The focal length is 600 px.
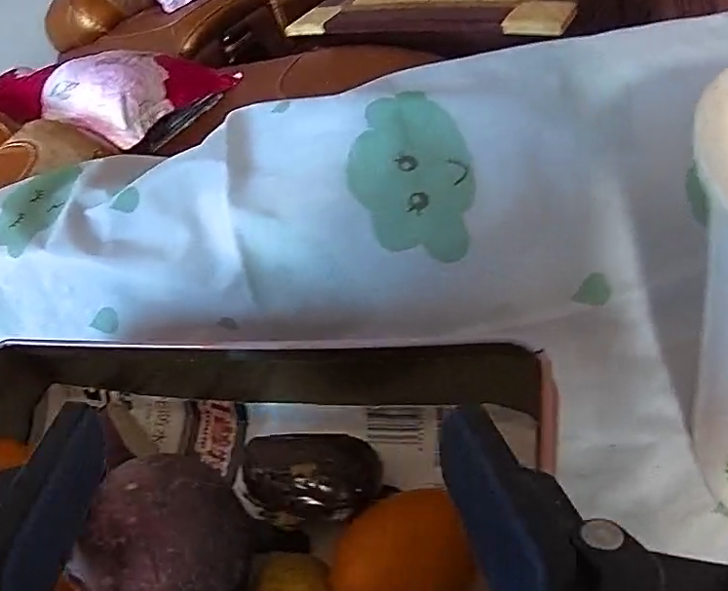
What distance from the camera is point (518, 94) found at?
20.4 centimetres

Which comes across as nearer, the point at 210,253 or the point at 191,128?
the point at 210,253

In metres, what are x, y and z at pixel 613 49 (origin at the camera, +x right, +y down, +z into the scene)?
(0.100, -0.092, 0.204)

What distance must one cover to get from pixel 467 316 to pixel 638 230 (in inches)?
2.63

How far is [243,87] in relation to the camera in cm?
143.8

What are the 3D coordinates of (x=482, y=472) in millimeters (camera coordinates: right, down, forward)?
(21, 30, 97)

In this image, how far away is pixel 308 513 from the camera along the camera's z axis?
14.7cm

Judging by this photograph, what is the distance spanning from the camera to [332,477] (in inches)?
5.79

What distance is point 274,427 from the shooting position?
0.19 m

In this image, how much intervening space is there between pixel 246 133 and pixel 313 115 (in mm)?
30

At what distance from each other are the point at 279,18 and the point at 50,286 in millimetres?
2133

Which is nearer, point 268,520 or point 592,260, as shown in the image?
point 268,520

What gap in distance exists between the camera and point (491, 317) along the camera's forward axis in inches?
7.98

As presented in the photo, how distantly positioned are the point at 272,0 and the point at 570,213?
7.205ft

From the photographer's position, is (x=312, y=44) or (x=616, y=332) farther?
(x=312, y=44)

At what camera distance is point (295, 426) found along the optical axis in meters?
0.19

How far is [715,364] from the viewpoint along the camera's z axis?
4.91 inches

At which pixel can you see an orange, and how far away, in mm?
(400, 555), 128 mm

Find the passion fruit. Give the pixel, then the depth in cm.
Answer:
[166,540], 13.0 cm
